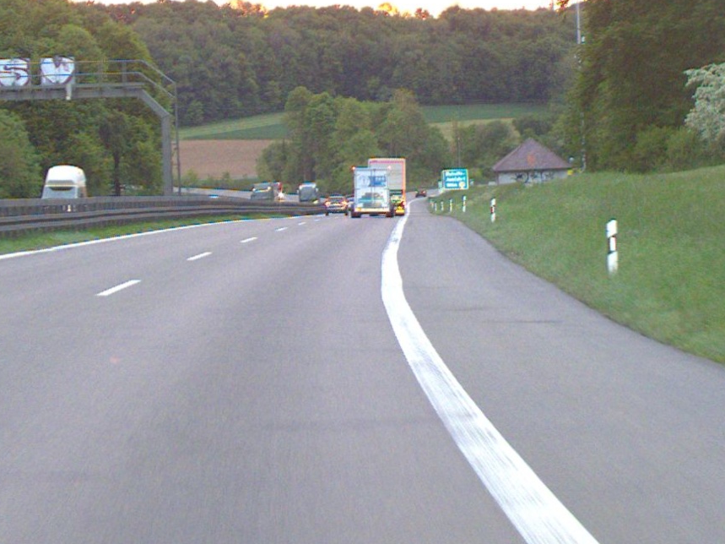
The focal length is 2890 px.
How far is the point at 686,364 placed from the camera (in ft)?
83.0

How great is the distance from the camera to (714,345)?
87.4 ft

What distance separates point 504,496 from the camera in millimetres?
14457

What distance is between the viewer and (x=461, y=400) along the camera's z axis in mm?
20856

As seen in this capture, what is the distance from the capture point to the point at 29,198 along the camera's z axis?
218 feet

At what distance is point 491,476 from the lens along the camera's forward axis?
15410 mm

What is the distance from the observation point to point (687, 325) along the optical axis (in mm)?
29476

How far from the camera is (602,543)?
12.6m

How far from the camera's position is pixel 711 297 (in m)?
31.8
